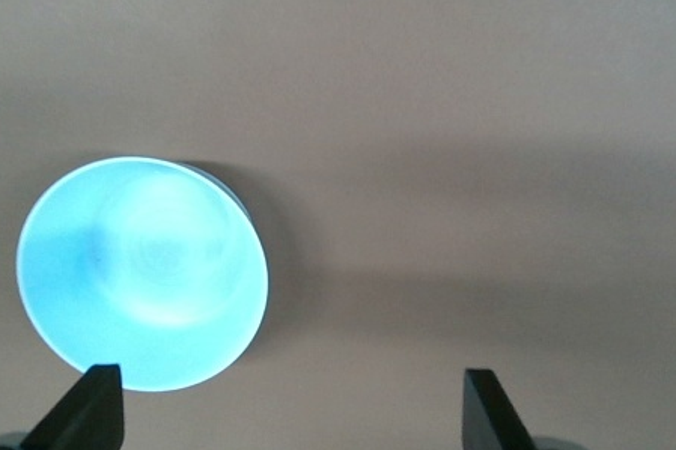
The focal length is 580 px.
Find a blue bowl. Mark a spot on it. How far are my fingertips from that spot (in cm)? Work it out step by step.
Where the fingertips would meet: pixel (298, 381), depth ≈ 16.4 cm
Blue bowl: pixel (143, 279), depth ≈ 32.0 cm
Forward = object depth - fingertip depth = 32.0 - 16.4 = 15.6 cm
Right of the fingertips ≈ -9.5 cm
Down from the fingertips ≈ 0.1 cm
Distance = √(forward² + right² + down²) = √(15.6² + (-9.5)² + 0.1²) = 18.3 cm
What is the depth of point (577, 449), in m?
0.343
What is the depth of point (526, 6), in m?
0.289
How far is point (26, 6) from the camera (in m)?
0.291
